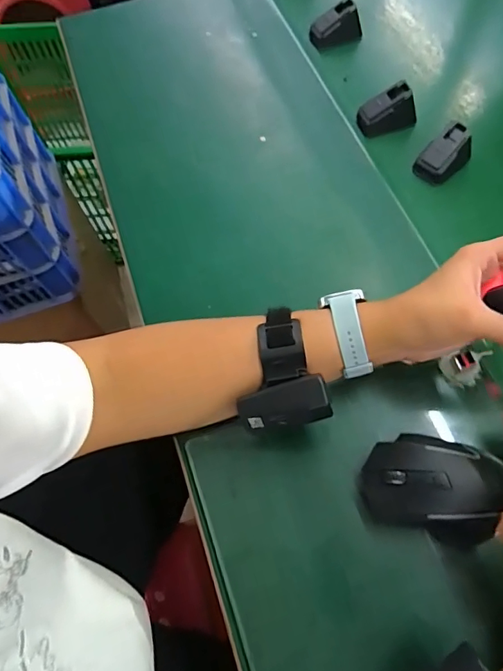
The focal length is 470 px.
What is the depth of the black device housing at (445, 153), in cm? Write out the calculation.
Edge pixels: (415, 176), (469, 132)
Physical span ≈ 7.8 cm
Span in the image = √((469 - 415)² + (176 - 132)²) = 70 px
Distance = focal length × physical span / span in the image = 470 × 7.8 / 70 = 52.4 cm
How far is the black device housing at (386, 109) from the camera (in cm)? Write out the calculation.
Edge pixels: (356, 118), (414, 102)
Physical span ≈ 7.3 cm
Span in the image = √((414 - 356)² + (118 - 102)²) = 60 px
Distance = focal length × physical span / span in the image = 470 × 7.3 / 60 = 57.2 cm
